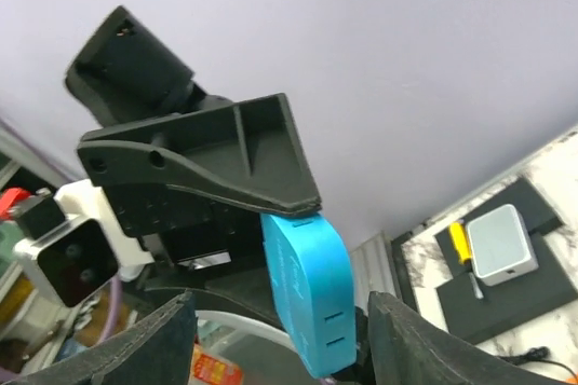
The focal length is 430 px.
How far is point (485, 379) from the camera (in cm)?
7.1
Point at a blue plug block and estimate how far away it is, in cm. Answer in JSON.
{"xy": [309, 263], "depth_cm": 13.4}
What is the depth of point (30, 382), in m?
0.075
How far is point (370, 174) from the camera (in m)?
0.741
